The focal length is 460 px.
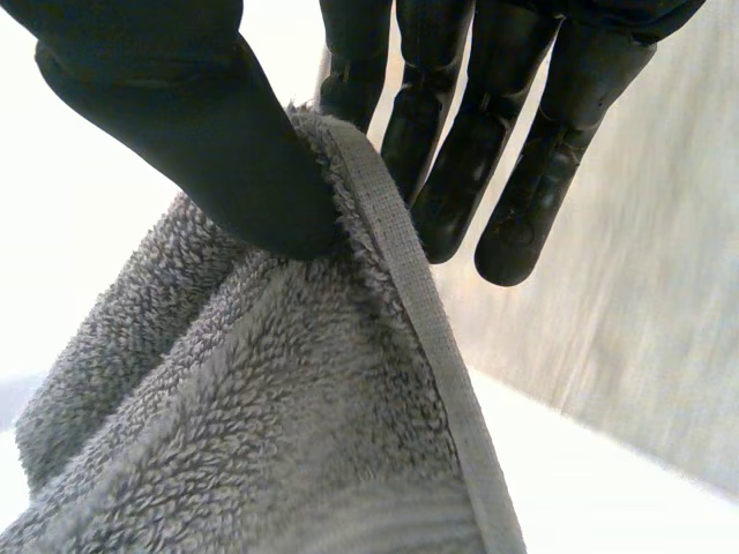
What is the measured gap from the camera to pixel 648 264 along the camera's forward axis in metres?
0.515

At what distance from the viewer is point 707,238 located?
479mm

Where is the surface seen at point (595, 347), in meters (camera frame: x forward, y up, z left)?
(0.553, -0.091, -0.281)

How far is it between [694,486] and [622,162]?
364 mm

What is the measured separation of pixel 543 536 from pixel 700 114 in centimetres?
45.4

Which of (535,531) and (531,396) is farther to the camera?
(531,396)

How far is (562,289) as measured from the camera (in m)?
0.576

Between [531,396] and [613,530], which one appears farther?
[531,396]

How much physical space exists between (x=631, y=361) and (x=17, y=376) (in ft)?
2.329

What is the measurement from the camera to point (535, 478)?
450 millimetres

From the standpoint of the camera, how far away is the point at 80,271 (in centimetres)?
64.4

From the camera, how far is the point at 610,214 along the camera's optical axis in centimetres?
53.9

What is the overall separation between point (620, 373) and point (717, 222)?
195 mm

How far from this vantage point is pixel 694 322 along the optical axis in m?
0.488

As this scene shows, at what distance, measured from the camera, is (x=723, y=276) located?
471mm

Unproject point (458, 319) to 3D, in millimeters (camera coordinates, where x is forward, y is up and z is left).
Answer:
(671, -68, -138)

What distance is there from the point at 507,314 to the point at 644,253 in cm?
18.3

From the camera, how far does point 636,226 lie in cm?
52.1

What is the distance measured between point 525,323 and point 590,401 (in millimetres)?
121

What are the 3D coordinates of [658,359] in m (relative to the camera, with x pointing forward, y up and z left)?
(0.510, -0.098, -0.332)
